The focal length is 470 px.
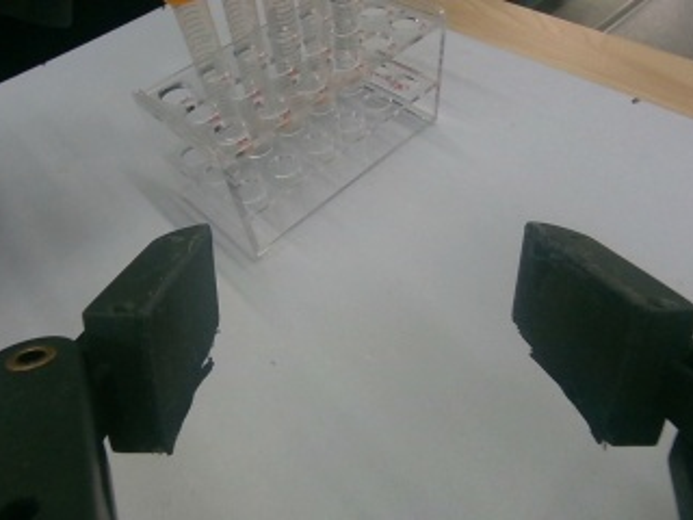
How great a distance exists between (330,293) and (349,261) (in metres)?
0.022

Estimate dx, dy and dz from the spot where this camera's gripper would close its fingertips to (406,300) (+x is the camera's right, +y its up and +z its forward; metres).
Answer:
(0.024, -0.011, 0.122)

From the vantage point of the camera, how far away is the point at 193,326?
86 millimetres

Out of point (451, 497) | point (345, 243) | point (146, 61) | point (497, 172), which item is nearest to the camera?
point (451, 497)

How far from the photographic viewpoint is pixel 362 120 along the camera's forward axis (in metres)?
0.268

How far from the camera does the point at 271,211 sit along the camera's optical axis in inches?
10.68

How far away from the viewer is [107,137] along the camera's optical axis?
0.331 m

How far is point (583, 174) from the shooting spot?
0.275 metres

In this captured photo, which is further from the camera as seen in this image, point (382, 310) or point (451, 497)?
point (382, 310)

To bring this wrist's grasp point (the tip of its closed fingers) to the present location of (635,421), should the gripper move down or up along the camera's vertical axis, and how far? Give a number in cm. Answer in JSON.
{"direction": "down", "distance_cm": 1.8}

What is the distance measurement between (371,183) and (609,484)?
0.188 metres

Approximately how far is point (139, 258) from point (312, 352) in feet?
0.475

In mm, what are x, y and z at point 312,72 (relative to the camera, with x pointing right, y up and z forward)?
(-17, 95, 238)

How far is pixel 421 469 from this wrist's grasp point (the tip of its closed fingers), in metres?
0.109

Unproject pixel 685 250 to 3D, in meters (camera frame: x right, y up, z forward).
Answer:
(0.170, 0.005, 0.239)

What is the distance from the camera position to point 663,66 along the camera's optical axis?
36.5 centimetres

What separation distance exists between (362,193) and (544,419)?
0.152 metres

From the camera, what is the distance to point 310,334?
0.227 m

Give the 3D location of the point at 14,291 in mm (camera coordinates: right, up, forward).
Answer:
(-186, -18, 255)

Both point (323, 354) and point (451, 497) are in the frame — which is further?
point (323, 354)

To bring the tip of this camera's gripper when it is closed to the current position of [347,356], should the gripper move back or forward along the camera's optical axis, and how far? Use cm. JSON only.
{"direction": "forward", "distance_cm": 10.6}

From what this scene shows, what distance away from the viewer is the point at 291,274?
24.9cm

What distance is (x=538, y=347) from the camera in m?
0.095

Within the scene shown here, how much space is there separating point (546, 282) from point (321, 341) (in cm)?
14.6

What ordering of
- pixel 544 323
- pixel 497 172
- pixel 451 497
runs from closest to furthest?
pixel 544 323
pixel 451 497
pixel 497 172

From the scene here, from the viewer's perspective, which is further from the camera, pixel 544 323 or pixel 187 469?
pixel 187 469

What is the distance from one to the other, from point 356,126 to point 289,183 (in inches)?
2.05
